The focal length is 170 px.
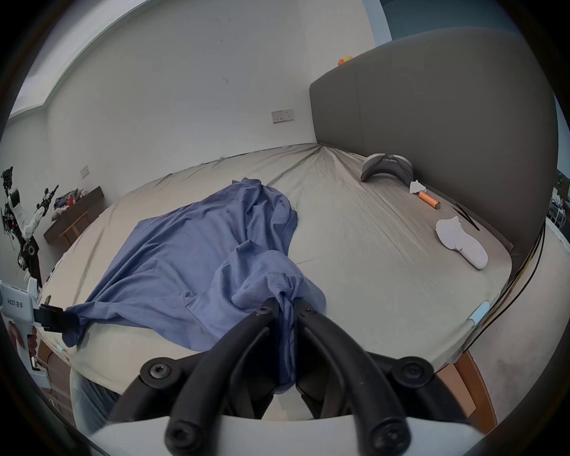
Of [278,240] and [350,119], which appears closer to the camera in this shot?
[278,240]

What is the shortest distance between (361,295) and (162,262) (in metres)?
0.373

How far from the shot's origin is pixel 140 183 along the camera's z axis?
123.2cm

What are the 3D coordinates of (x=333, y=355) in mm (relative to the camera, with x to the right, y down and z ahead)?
(19, 50, 55)

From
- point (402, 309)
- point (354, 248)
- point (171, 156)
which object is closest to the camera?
point (402, 309)

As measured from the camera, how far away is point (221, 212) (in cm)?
43.4

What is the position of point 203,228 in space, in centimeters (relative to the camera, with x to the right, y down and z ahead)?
(-20.0, 0.1, 39.2)

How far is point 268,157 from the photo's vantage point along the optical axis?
0.999m

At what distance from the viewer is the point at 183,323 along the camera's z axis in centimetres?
19.4

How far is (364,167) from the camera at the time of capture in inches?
18.69

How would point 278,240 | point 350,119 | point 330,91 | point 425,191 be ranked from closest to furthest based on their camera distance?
point 278,240 → point 425,191 → point 350,119 → point 330,91

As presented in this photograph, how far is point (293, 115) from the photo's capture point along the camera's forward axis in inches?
47.82

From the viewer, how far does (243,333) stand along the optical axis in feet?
0.221

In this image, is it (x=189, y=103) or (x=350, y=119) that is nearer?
(x=350, y=119)

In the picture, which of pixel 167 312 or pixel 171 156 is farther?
pixel 171 156

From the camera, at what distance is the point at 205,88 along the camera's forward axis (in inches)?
37.91

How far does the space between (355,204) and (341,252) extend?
6.87 inches

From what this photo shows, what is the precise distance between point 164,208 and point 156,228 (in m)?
0.211

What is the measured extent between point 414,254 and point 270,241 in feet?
0.843

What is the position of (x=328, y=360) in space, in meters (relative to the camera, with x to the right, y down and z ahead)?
(0.017, 0.052, 0.054)

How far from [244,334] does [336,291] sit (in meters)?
0.180

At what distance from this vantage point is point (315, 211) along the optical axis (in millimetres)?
395

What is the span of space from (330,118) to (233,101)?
2.523ft
